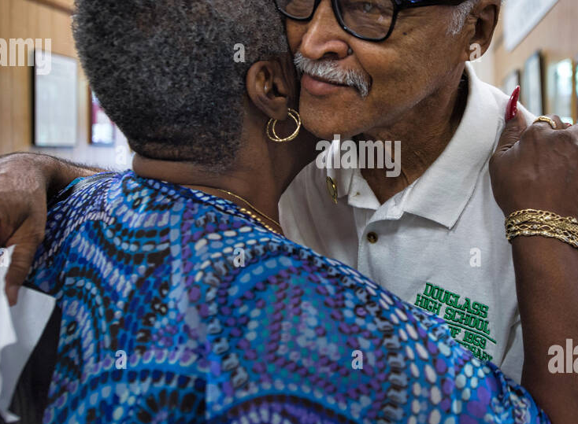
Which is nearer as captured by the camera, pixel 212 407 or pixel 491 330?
pixel 212 407

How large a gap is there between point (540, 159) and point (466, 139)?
0.42ft

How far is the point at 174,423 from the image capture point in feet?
2.08

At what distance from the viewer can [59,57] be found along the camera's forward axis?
122 centimetres

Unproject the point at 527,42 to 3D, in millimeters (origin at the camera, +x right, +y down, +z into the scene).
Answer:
(1432, -1024, 3266)

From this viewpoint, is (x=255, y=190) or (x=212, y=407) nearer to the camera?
(x=212, y=407)

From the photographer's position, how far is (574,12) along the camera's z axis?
2.12 metres

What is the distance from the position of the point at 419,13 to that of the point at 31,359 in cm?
63

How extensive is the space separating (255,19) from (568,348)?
518mm

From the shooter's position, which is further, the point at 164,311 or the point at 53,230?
the point at 53,230

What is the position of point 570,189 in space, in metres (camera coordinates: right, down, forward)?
(0.35, -0.03, 0.68)

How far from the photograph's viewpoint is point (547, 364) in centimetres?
62

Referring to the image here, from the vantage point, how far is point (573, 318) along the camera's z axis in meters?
0.62

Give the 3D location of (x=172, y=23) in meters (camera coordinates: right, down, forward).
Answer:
(-0.13, -0.21, 0.64)

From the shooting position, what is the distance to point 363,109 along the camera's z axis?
0.71 meters

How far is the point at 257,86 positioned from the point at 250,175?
0.11m

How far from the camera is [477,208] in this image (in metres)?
0.81

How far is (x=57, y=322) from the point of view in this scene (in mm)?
732

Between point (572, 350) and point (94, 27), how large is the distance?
2.10 feet

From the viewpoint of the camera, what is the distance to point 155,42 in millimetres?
647

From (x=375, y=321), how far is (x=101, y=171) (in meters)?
0.53
